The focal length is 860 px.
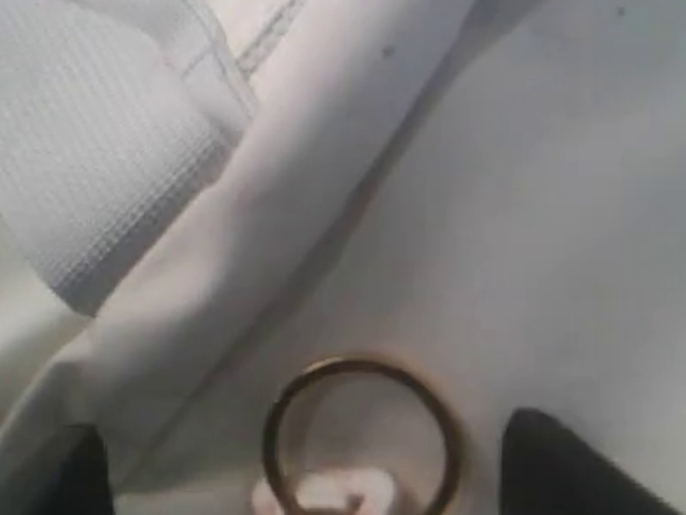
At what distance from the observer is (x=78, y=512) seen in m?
0.102

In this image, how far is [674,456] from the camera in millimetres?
135

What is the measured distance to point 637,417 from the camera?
136 millimetres

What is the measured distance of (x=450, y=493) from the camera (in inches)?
5.49

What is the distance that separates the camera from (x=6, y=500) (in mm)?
94

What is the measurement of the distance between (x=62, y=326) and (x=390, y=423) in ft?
0.194

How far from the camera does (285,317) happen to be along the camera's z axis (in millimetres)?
147

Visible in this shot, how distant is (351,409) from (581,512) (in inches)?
2.17

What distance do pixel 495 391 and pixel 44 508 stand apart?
74 mm

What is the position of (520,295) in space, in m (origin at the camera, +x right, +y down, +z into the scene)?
(0.028, 0.006, 0.140)

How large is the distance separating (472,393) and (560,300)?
0.020 meters

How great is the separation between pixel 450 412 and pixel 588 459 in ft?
0.129

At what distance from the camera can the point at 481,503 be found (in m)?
0.140

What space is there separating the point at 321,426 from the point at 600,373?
4.5 centimetres

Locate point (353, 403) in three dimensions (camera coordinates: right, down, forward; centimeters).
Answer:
(0.2, 2.4, 14.3)

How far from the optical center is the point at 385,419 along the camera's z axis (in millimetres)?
142

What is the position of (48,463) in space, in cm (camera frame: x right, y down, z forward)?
(-3.6, 2.5, 10.2)

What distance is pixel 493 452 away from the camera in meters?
0.140
